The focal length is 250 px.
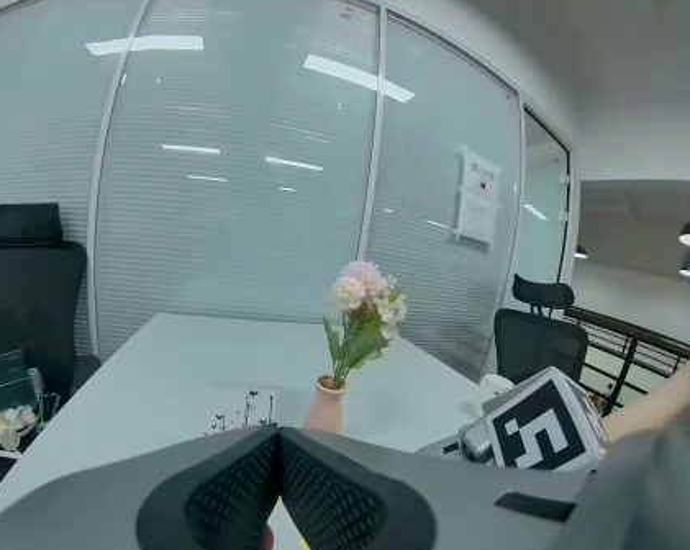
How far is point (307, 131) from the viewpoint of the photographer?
93.6 cm

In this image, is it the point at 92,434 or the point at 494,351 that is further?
the point at 494,351

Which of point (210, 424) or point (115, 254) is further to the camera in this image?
point (115, 254)

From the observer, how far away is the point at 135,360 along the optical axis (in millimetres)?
421

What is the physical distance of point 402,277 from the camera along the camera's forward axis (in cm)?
121.2

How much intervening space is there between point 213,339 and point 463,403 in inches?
28.14

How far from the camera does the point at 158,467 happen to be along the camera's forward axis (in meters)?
0.045

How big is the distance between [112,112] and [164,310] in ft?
2.766

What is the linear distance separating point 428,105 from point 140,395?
159.9 cm

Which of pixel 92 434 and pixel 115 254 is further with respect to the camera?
pixel 115 254

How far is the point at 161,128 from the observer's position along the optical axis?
70.5cm

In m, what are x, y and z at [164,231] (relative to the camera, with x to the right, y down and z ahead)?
(-0.658, -0.180, 0.761)

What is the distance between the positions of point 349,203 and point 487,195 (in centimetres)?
89.4

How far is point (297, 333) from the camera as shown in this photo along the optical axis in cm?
87.0

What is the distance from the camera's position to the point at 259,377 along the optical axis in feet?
1.684

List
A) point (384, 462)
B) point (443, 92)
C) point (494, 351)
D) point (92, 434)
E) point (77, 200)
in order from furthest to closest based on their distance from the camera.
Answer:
point (494, 351), point (443, 92), point (77, 200), point (92, 434), point (384, 462)

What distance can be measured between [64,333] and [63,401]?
0.884 feet

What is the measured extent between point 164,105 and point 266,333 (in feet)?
3.176

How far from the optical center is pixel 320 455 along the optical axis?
6.9cm

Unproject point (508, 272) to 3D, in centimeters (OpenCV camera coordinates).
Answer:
(108.5, -3.2, 157.3)

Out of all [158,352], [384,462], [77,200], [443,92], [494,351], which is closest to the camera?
[384,462]

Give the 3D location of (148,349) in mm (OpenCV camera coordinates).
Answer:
(-500, 189, 488)

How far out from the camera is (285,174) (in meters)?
0.924
